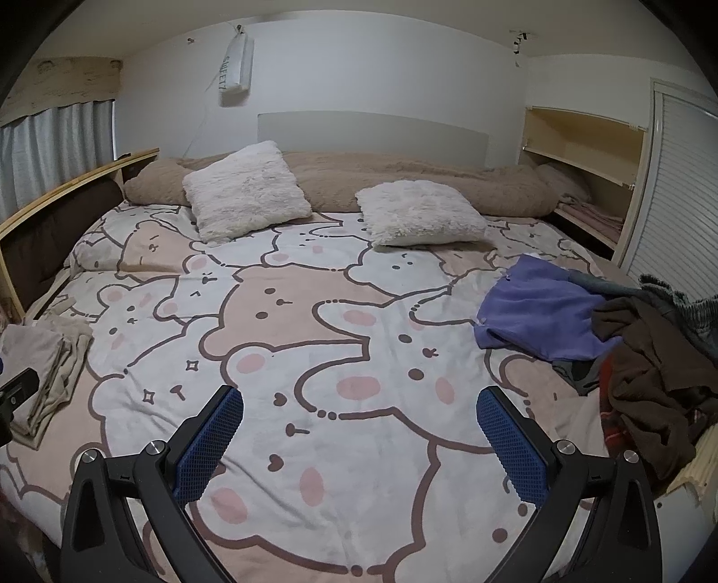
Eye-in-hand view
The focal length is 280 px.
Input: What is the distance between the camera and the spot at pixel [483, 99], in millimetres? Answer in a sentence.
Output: The spot at pixel [483, 99] lies at roughly 1051 mm from the camera.
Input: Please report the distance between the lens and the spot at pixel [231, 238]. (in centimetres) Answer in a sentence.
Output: Measured from the camera, the spot at pixel [231, 238] is 76.7 cm away.
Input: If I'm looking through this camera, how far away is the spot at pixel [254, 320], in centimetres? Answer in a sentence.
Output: The estimated depth of the spot at pixel [254, 320] from the camera is 48.4 cm.
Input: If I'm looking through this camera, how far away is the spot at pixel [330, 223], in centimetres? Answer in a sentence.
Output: The spot at pixel [330, 223] is at a depth of 90.0 cm.
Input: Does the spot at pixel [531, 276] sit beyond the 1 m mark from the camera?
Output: No
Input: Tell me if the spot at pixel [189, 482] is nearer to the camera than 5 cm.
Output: No
